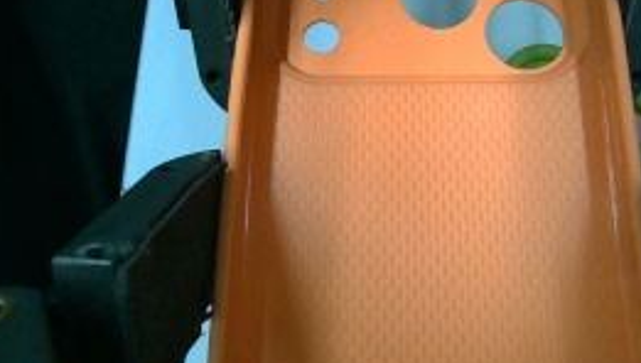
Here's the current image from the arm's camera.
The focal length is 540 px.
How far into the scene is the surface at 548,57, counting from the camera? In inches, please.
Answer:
7.1 inches
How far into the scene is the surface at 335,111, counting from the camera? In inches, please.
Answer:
3.7 inches
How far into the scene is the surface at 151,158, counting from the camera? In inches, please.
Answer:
7.9 inches
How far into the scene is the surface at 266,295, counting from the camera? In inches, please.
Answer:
3.5 inches
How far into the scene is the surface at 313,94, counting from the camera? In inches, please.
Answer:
3.8 inches
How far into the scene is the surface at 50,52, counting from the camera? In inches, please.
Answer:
11.5 inches
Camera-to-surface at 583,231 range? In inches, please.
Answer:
3.3 inches
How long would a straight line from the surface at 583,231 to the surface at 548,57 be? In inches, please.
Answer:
4.6 inches
